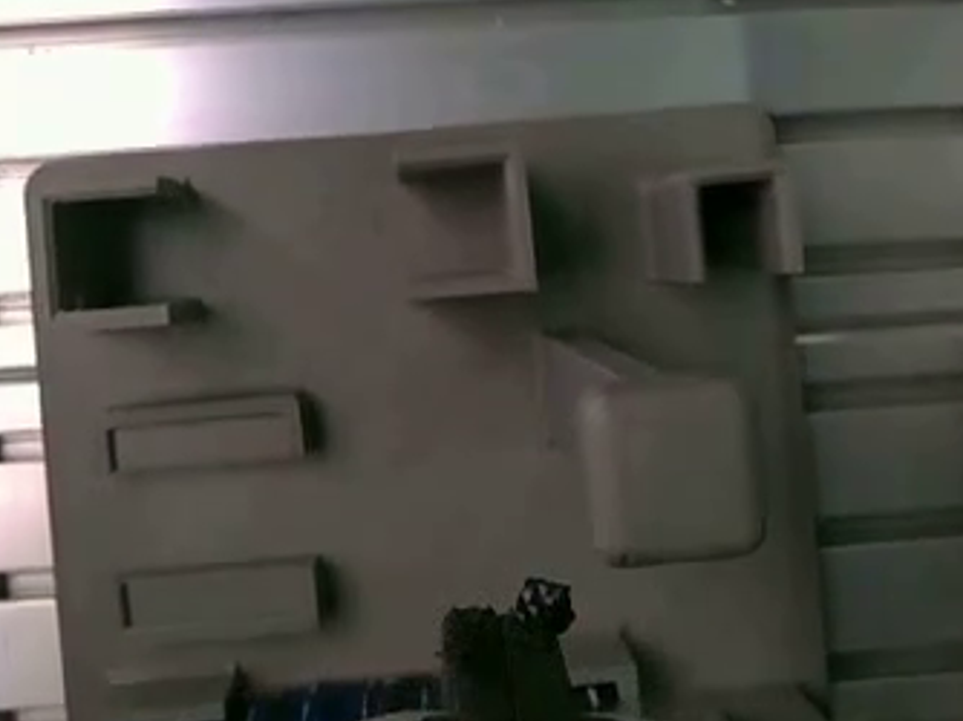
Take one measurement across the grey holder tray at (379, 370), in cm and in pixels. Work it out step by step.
Physical span: about 21.8 cm
Edges: (48, 477), (806, 413)
Apparent span = sqrt((806 - 48)^2 + (477 - 413)^2) = 761 px
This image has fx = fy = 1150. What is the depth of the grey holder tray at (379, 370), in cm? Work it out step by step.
Distance from the camera = focal length * physical span / apparent span = 1150 * 21.8 / 761 = 32.9 cm
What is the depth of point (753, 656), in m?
0.33
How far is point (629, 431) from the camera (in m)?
0.19
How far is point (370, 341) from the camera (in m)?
0.33
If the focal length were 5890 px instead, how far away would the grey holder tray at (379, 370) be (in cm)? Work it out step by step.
Distance from the camera = focal length * physical span / apparent span = 5890 * 21.8 / 761 = 168.7 cm
